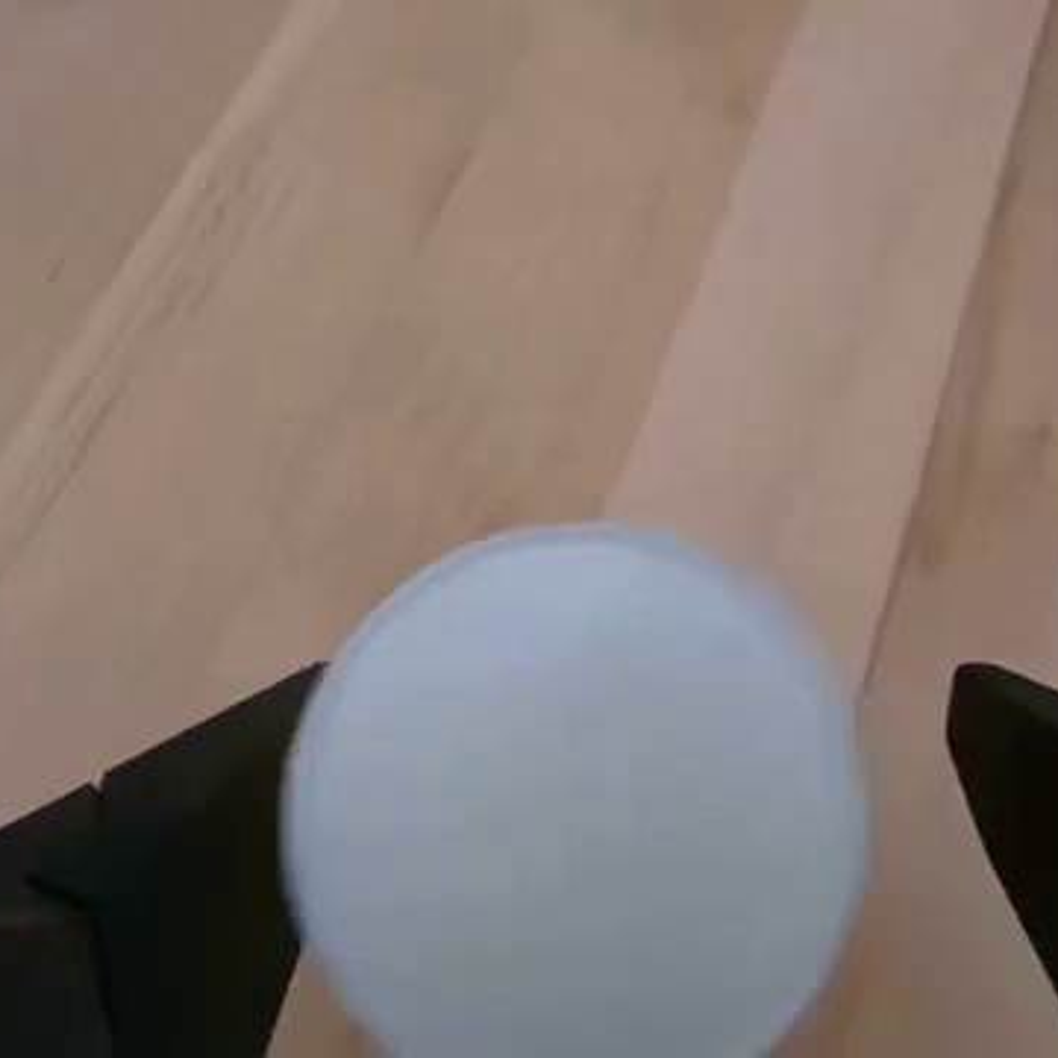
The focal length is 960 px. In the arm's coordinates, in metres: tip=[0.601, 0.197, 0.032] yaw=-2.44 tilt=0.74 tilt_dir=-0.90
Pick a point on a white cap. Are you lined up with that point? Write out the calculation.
White cap: at (577, 792)
Spot straight below the gripper: (667, 694)
Offset right in the picture ~ -0.011 m
Offset up in the picture ~ -0.014 m
Picture right, in the arm's axes = (cos(yaw), sin(yaw)) = (cos(-2.44), sin(-2.44)) = (-0.764, -0.645)
Picture up, in the arm's axes = (-sin(yaw), cos(yaw)) = (0.645, -0.764)
Move = offset right * picture right + offset up * picture up = -0.011 * (-0.764, -0.645) + (-0.014) * (0.645, -0.764) = (-0.001, 0.018) m
New position = tip + move = (0.601, 0.197) + (-0.001, 0.018) = (0.600, 0.215) m
Distance to move = sqrt((-0.001)**2 + 0.018**2) = 0.018 m
Lined up (within 0.02 m)? 0.018 < 0.02, so yes
